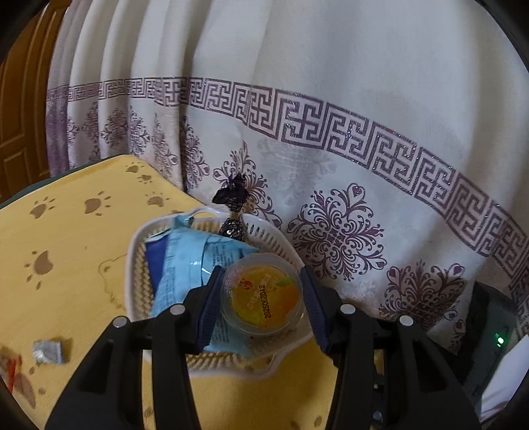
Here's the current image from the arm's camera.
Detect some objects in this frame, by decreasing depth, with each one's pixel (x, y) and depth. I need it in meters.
- light blue plastic package: [191, 255]; 0.128 m
- white plastic basket: [267, 352]; 0.128 m

